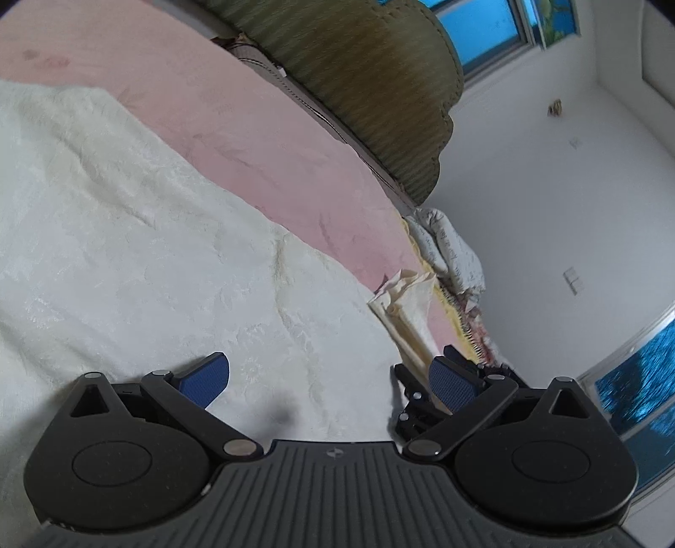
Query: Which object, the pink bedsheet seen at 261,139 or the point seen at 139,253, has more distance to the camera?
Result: The pink bedsheet
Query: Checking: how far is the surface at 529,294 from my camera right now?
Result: 156.4 centimetres
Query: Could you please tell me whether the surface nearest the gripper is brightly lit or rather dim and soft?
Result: It is lit by rather dim, soft light.
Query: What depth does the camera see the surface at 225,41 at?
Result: 86.6 centimetres
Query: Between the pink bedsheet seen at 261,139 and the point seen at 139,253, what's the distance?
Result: 26.1 centimetres
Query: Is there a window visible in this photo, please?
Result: Yes, there is a window in view.
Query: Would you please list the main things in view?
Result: Bed, headboard, white cloth, pink sheet, crumpled cream cloth, windows, walls, gripper
